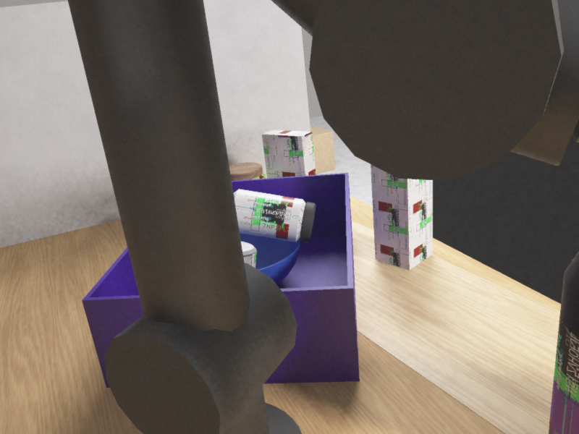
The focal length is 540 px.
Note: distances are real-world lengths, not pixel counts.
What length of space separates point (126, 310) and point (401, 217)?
1.382ft

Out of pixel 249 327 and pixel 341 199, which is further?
pixel 341 199

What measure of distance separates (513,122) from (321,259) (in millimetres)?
677

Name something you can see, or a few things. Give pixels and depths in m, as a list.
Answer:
- jar (274,216): 0.768 m

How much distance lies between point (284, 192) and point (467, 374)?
1.512 feet

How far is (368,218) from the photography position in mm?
1046

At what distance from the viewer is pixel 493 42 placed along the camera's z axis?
0.219m

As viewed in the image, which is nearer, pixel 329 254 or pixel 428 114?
pixel 428 114

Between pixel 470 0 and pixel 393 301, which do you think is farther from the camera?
pixel 393 301

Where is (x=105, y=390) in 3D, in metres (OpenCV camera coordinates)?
(-0.218, 0.206, 0.638)

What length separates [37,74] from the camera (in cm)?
103.4

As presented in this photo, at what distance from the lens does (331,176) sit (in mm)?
930

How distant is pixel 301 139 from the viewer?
102.1 centimetres

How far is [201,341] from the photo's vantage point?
0.383 metres

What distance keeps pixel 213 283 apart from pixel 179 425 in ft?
0.369

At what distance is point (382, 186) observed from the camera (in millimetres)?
816

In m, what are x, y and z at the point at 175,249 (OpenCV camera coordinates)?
(-0.078, 0.022, 0.367)

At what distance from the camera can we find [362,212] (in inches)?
42.40
